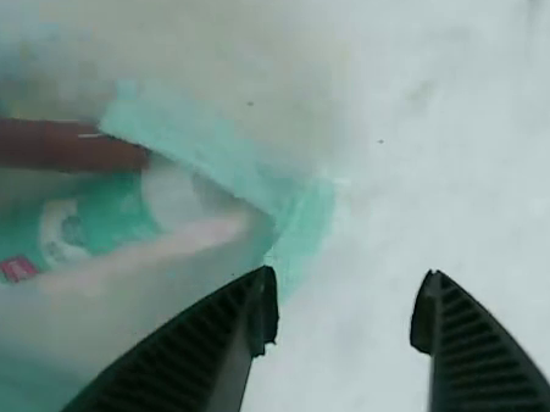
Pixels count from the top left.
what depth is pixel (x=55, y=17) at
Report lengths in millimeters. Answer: 157
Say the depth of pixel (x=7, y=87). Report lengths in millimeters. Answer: 167
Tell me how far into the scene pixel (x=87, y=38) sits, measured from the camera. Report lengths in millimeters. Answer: 160
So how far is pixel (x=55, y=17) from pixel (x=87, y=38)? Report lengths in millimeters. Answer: 10
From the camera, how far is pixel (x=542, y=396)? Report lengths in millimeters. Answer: 84
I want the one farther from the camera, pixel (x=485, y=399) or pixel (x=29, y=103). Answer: pixel (x=29, y=103)
